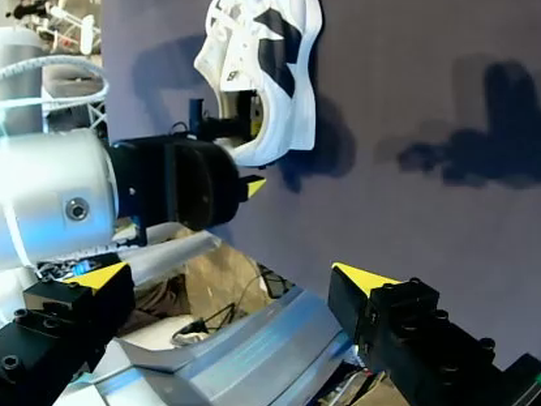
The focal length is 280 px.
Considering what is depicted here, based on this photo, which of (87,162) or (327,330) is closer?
(87,162)

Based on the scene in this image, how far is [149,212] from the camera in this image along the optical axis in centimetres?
20.5

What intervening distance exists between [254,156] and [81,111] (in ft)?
9.001

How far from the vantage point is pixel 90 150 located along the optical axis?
15.4 cm

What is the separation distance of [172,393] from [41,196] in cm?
47.1

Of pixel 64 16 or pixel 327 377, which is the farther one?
pixel 64 16

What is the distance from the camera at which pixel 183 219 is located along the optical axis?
21.7 cm

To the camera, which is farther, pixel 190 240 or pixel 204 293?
pixel 204 293

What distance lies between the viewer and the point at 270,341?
0.639 m

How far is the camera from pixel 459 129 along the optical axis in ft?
0.727

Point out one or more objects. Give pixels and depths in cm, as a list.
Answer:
- shoe (269, 64): 25.0 cm

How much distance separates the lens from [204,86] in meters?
0.441

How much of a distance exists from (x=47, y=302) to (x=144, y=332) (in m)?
3.308

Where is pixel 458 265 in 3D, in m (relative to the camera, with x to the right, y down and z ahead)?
(0.224, 0.080, 0.264)

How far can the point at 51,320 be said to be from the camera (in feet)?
0.193

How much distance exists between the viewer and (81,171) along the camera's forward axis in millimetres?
146

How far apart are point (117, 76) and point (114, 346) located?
0.757 metres

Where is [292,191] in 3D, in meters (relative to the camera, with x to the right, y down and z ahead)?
(0.032, -0.017, 0.396)
